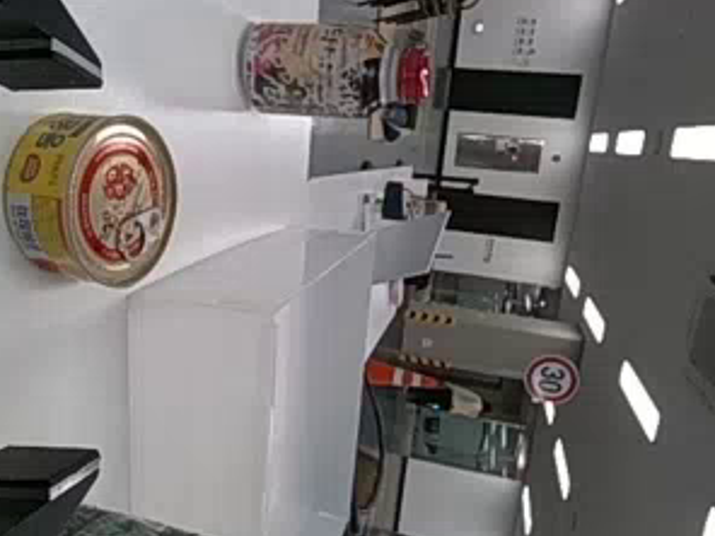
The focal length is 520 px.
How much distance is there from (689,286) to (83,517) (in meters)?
4.878

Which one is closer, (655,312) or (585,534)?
(655,312)

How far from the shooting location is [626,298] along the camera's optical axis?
573.9 centimetres

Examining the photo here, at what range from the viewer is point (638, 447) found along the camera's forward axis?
476.9cm

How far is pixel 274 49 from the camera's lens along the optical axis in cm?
36.8

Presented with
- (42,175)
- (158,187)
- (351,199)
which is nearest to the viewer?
(42,175)

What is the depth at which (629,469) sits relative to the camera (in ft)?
16.090

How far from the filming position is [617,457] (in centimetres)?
528.2

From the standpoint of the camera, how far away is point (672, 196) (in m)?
4.861

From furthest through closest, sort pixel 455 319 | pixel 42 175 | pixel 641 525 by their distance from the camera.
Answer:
pixel 455 319, pixel 641 525, pixel 42 175

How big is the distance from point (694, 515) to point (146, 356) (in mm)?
4456

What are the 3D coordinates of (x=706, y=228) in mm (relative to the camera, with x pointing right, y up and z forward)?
(2711, 311, 4081)

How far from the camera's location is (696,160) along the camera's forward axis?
447.5 cm

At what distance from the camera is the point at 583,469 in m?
6.300

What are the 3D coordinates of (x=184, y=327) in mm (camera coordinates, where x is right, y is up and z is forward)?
(-94, -32, 282)

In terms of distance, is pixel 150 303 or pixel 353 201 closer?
pixel 150 303

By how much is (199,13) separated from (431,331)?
767.7 cm

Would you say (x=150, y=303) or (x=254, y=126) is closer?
(x=150, y=303)

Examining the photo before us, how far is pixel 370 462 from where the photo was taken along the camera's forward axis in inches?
83.34

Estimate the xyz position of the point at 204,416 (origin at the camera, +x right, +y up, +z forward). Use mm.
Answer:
(-86, -83, 289)

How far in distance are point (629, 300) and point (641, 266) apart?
406mm

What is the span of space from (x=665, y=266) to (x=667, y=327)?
58.6 cm

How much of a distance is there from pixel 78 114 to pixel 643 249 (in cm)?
602.8
